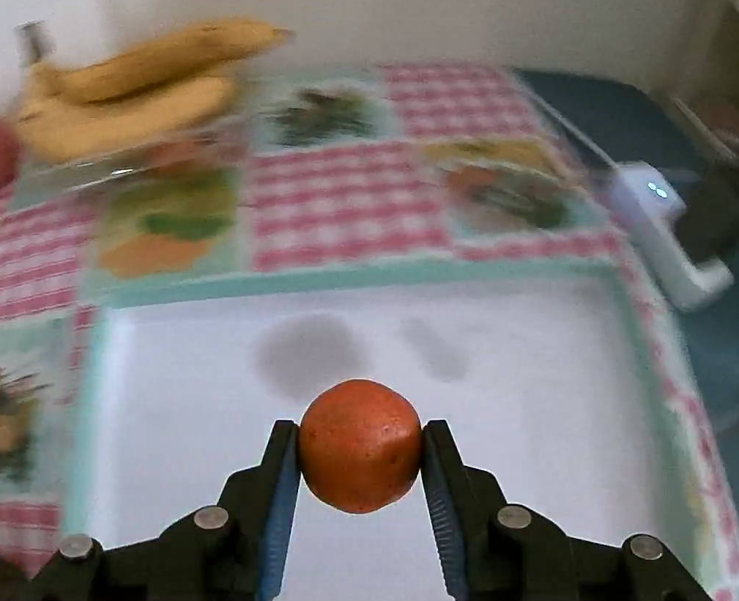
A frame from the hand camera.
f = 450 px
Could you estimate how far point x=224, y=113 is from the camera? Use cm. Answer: 28.5
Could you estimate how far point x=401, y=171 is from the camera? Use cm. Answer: 31.6
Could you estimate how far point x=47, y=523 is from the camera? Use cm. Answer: 17.7
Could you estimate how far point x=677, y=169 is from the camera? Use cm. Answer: 35.1
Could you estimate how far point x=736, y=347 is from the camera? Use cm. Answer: 24.5
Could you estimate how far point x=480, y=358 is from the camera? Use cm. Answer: 23.3
